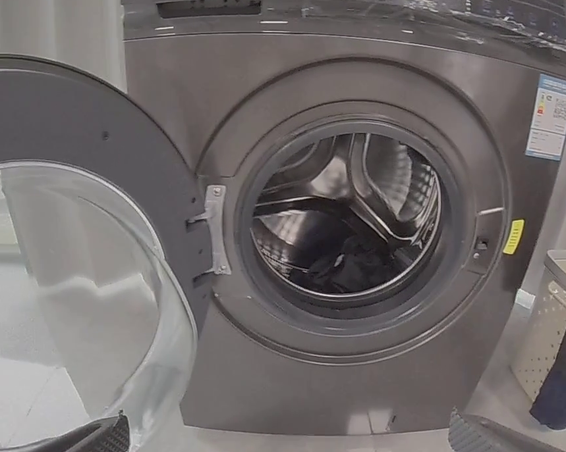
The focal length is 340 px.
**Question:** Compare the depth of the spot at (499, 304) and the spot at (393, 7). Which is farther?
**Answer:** The spot at (499, 304)

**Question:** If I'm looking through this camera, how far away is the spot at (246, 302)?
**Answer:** ~0.505 m

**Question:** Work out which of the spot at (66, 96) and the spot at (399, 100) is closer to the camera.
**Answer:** The spot at (66, 96)

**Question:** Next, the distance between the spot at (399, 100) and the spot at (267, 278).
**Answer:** ~0.301 m

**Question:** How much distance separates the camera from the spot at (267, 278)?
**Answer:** ~0.497 m

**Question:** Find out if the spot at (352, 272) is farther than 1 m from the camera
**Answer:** No

